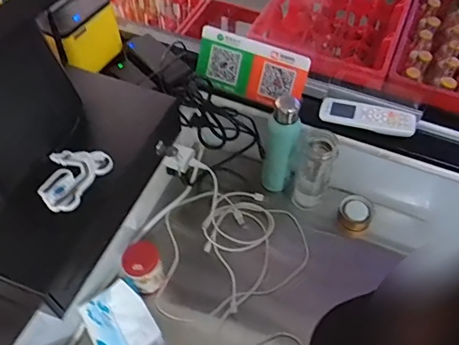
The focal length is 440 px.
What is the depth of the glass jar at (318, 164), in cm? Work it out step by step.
Opposite edges: (324, 130), (304, 208)
Real span parallel to the image plane ≈ 15.1 cm
Apparent span = √((324 − 304)² + (208 − 130)²) = 81 px
Distance = focal length × real span / apparent span = 440 × 15.1 / 81 = 82.0 cm
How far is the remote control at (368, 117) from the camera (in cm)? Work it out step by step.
Opposite edges: (319, 107), (416, 126)
Real span parallel to the image plane ≈ 17.3 cm
Apparent span = √((416 − 319)² + (126 − 107)²) = 99 px
Distance = focal length × real span / apparent span = 440 × 17.3 / 99 = 76.9 cm
